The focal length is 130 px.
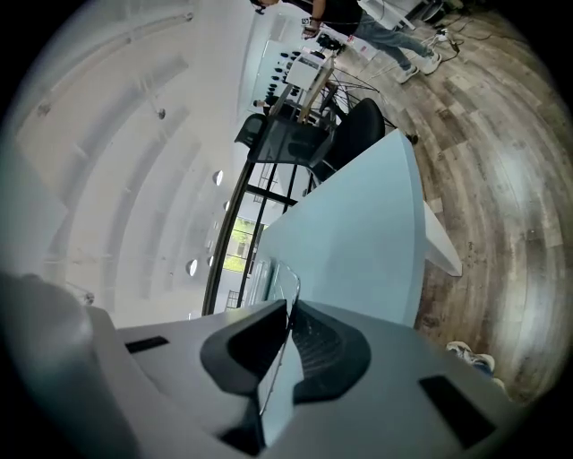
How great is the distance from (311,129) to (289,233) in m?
1.032

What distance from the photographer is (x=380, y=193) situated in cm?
11.1

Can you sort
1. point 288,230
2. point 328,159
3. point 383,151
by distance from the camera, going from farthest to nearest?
point 328,159 → point 288,230 → point 383,151

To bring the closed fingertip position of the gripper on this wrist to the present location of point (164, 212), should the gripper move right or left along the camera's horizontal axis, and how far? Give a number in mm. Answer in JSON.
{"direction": "left", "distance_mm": 3610}

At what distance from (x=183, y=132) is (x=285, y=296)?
15.511 feet

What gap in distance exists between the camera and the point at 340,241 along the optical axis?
150 millimetres

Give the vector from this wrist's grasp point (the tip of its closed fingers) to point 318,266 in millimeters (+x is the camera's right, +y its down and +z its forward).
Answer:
(45, -9, 70)

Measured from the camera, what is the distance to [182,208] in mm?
3740

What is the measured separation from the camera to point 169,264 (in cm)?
350.1

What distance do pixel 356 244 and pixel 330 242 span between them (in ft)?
0.142

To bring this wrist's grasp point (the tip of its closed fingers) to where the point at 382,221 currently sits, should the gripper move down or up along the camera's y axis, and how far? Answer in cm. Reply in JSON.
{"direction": "up", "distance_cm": 6.3}

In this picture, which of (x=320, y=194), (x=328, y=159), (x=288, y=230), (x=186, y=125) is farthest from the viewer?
(x=186, y=125)

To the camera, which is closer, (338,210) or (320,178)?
(338,210)

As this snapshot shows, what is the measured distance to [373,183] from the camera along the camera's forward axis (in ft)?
0.397

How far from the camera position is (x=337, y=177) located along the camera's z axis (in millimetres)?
188

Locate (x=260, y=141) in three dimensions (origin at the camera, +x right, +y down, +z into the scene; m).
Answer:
(-0.209, -0.676, 0.865)

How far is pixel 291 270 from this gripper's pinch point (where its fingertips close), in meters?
0.151

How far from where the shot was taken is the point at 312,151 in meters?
0.896

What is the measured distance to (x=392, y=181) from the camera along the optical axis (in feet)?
0.327

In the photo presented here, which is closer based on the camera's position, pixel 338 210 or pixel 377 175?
pixel 377 175

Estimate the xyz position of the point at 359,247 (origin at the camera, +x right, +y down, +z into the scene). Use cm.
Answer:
(6.7, 1.3, 12.1)

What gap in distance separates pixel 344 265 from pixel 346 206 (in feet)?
0.233

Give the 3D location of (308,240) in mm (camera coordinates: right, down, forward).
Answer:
(32, 12, 225)

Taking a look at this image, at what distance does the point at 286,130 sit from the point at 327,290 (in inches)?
44.84

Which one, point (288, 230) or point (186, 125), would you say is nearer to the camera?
point (288, 230)

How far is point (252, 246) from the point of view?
3.134 ft

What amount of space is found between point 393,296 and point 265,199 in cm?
103.9
